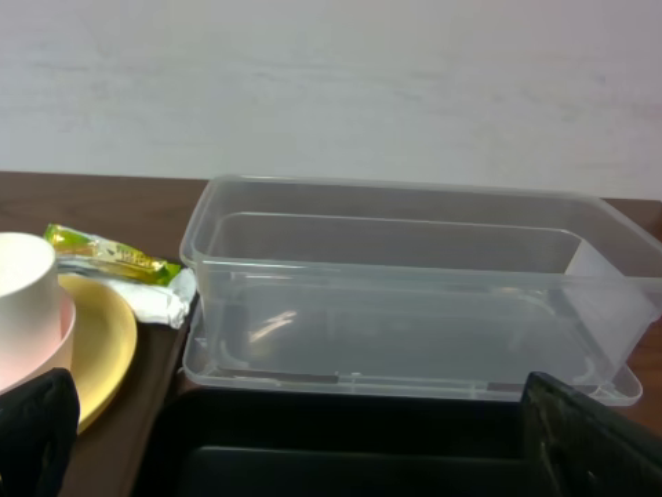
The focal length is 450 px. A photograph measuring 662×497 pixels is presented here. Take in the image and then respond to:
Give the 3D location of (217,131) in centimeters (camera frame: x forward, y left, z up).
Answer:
(56.8, 14.8, 15.1)

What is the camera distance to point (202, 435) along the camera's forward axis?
0.878 ft

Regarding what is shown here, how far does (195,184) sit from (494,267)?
0.381 m

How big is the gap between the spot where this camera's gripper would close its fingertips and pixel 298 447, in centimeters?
20.1

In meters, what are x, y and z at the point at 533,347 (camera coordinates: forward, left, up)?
(0.316, -0.136, -0.067)

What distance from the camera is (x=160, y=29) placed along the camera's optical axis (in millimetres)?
503

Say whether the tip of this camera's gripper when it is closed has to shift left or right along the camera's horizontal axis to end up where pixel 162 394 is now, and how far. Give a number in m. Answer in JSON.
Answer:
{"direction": "left", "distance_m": 0.100}

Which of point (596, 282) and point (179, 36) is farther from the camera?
point (179, 36)

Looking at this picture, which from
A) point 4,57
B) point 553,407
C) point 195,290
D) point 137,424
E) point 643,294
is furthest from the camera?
point 4,57

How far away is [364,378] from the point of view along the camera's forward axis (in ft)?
1.008

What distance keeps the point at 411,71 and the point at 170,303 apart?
1.323 feet

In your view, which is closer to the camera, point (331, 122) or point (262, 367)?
point (262, 367)

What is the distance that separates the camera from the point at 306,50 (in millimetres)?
529

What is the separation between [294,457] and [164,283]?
18.1cm

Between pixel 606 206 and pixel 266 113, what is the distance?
38.1 centimetres

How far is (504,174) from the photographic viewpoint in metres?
0.628

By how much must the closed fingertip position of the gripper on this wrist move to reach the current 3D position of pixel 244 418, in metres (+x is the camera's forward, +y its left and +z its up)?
(0.180, 0.045, -0.071)

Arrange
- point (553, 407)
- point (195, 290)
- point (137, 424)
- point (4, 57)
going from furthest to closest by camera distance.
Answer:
point (4, 57), point (195, 290), point (137, 424), point (553, 407)

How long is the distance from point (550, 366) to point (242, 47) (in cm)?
45.6

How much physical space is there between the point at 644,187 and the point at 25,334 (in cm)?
74.5

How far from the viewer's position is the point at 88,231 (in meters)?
0.459

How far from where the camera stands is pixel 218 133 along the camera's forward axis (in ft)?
1.869

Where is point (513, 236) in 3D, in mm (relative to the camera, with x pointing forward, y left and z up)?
(390, -153, 10)

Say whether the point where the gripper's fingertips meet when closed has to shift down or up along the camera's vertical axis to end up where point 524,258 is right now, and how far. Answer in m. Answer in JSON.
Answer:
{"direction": "up", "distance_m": 0.026}

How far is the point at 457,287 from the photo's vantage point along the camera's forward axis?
280 millimetres

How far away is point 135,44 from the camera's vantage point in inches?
20.06

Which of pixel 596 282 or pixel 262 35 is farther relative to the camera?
pixel 262 35
